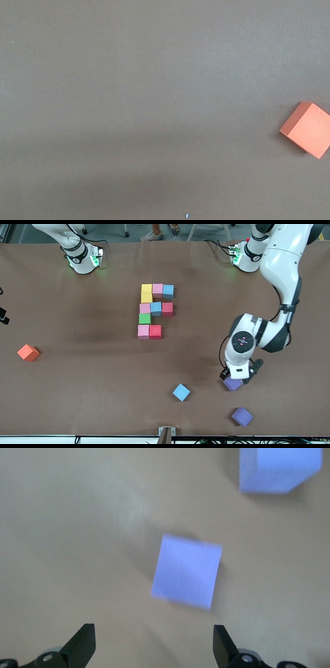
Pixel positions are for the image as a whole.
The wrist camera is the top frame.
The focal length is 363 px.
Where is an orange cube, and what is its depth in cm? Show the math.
Position in the image: (311, 129)
Endpoints: (298, 145), (325, 110)
Size in pixels = √((325 - 298)² + (145 - 110)²) = 44 px
True size ≈ 6.5 cm
Distance = focal length · true size / size in pixels = 363 · 6.5 / 44 = 53.6 cm
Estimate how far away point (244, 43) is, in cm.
59.2
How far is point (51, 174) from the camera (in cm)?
60.8
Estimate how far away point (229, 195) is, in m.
0.601
